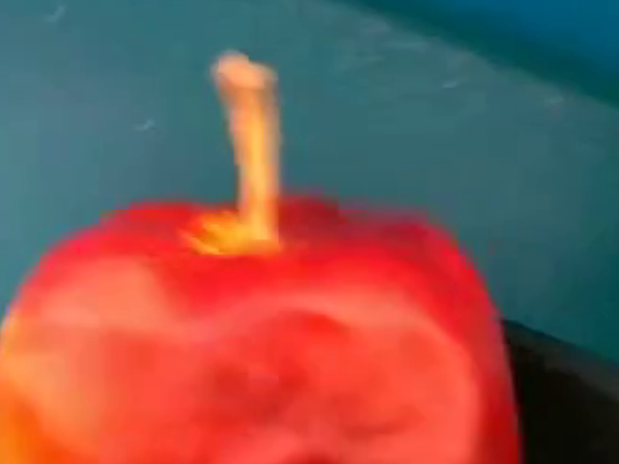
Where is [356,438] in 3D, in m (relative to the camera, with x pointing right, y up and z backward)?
(0.005, -0.023, -0.067)

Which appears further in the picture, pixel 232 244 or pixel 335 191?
pixel 335 191

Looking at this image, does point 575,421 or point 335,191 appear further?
point 335,191

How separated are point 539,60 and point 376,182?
4.1 cm

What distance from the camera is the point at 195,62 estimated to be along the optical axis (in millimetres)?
132

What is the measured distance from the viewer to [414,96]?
0.450ft

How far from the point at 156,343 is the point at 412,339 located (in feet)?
0.09

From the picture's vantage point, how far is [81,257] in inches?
2.85

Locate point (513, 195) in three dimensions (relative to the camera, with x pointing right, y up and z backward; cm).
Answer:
(4.3, 0.8, -14.0)

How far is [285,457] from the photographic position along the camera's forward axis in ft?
0.21

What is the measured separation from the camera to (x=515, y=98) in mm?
139

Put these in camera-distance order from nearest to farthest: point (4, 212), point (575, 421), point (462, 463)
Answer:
point (462, 463), point (575, 421), point (4, 212)

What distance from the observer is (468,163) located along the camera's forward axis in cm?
13.9

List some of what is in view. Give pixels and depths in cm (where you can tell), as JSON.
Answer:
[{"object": "stem", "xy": [247, 139]}, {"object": "apple", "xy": [247, 391], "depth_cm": 6.6}]

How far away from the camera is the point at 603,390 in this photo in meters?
0.08

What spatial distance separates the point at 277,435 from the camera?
0.215ft

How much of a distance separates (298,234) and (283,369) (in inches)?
0.79
